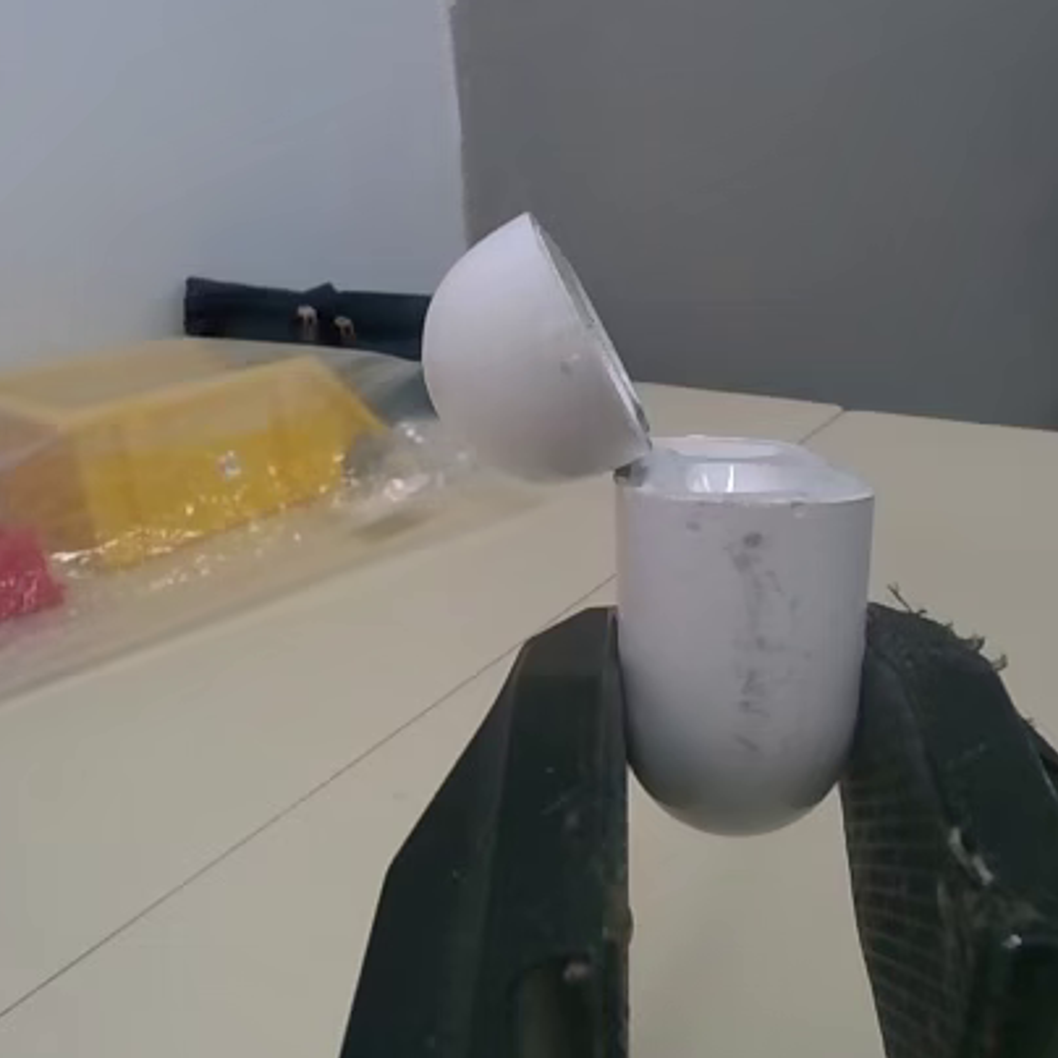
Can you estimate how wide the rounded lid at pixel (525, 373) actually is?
1.5 cm
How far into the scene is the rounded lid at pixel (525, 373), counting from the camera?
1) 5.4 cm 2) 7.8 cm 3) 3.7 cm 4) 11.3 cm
2)
